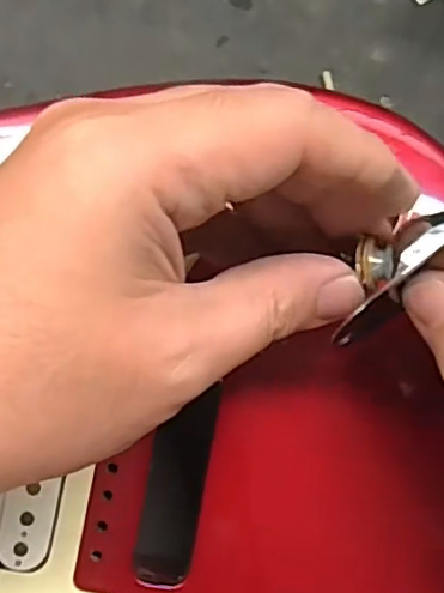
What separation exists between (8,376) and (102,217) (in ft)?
0.136

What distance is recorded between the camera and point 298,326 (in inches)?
8.08

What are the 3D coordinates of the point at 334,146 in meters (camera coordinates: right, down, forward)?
(0.027, -0.036, 0.177)

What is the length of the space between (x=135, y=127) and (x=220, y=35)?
0.190 metres

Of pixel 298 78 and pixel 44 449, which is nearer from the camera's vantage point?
pixel 44 449

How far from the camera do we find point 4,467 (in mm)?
171

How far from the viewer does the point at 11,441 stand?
0.542ft

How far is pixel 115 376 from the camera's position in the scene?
0.164 meters

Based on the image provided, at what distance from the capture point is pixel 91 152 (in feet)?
0.504

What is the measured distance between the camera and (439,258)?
0.202 m

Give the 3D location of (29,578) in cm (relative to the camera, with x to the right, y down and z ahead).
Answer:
(-6.7, 9.7, 24.0)

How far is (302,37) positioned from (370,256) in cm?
16.1

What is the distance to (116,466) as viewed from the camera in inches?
9.91

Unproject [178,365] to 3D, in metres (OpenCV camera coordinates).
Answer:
(-0.011, 0.017, 0.172)

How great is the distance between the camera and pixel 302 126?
17.0 cm

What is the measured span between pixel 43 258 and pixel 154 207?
0.088 feet

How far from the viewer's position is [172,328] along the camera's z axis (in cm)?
17.0

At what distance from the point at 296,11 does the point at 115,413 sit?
0.236 metres

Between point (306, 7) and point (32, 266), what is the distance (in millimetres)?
234
